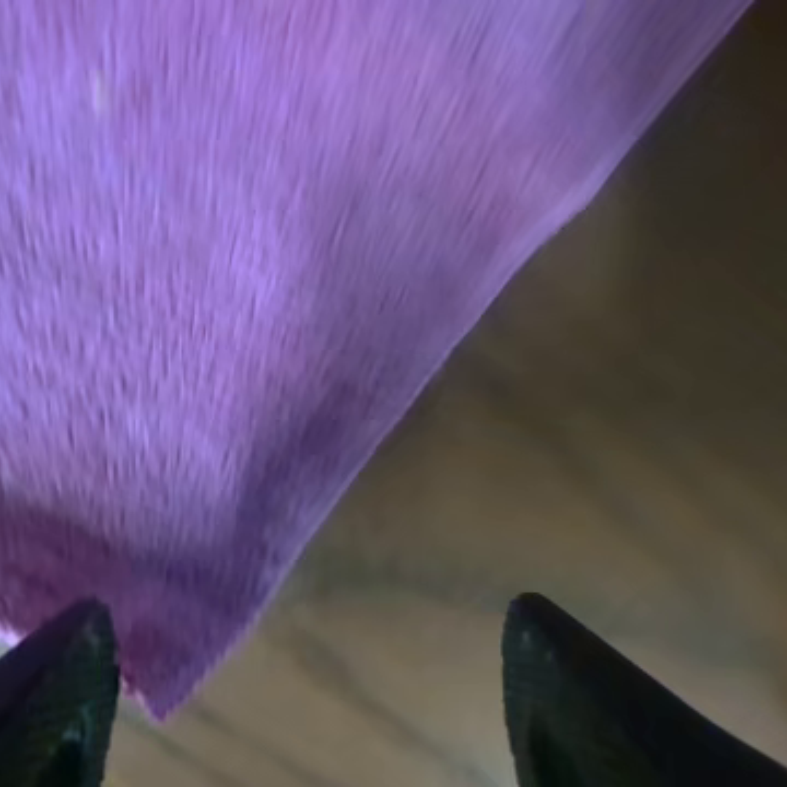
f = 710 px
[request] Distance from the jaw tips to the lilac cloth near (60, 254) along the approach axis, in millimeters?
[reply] Around 49 millimeters
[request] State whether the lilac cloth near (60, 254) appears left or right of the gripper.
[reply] Left
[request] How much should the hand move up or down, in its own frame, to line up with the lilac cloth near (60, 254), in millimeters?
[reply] 42 millimeters up
